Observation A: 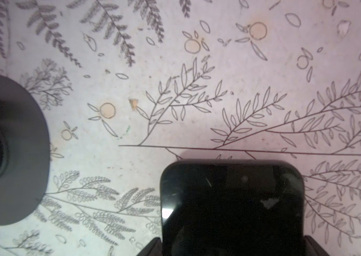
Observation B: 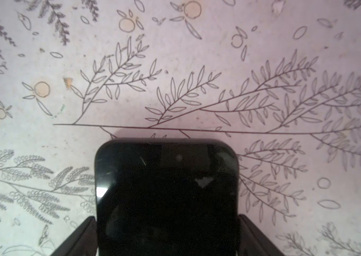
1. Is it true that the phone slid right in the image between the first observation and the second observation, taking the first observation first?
No
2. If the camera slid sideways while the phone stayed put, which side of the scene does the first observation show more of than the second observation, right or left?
Left
